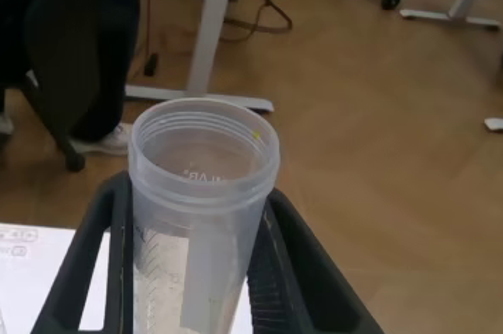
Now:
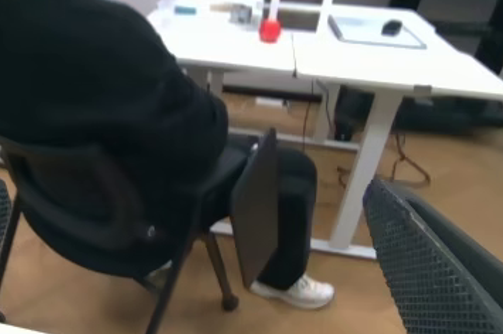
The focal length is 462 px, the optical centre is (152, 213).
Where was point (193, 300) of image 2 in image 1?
[34, 164]
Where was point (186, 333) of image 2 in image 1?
[27, 200]
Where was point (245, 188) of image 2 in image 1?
[44, 10]
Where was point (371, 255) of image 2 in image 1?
[227, 104]
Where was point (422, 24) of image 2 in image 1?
out of view
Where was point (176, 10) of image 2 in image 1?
out of view
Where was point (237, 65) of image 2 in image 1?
out of view
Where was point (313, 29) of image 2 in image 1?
out of view
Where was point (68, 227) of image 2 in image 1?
out of view
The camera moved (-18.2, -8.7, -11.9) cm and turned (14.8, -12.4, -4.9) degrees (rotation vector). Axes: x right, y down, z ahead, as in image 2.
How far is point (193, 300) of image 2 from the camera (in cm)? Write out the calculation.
In image 1: (34, 164)
Lens distortion: small
With the camera's turn undone = (34, 164) rotated by (-14.8, 12.4, 4.9) degrees = (136, 279)
Disparity in x = 136 - 193 = -57 px
Pixels from centre = 136 - 152 = -16 px
Depth = (focal length * move right - pixels from centre * move ahead) / disparity = (462 * (-18.2) - (-16) * (-11.9)) / (-57) = (-8408.4 - 190.4) / (-57) = -8598.8 / (-57) = 150.9 cm
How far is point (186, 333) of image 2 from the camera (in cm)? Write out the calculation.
In image 1: (27, 200)
Lens distortion: small
With the camera's turn undone = (27, 200) rotated by (-14.8, 12.4, 4.9) degrees = (125, 314)
Disparity in x = 125 - 186 = -61 px
Pixels from centre = 125 - 152 = -27 px
Depth = (focal length * move right - pixels from centre * move ahead) / disparity = (462 * (-18.2) - (-27) * (-11.9)) / (-61) = (-8408.4 - 321.3) / (-61) = -8729.7 / (-61) = 143.1 cm
